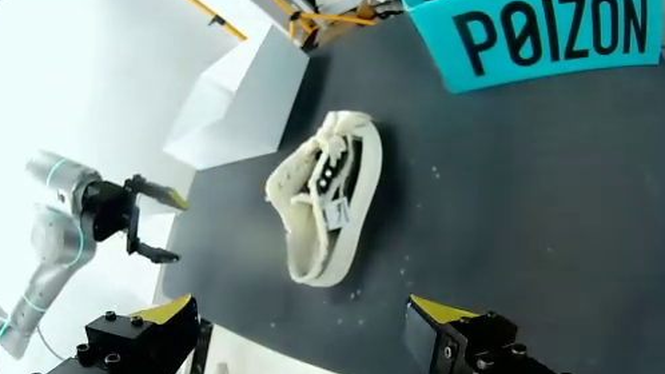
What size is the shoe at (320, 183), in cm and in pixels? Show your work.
Real size: about 23.8 cm
Edge pixels: (291, 278), (344, 111)
Size in the image = sqrt((344 - 291)^2 + (278 - 111)^2) = 175 px
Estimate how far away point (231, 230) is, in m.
0.59
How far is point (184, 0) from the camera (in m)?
1.57
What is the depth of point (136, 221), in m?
0.40
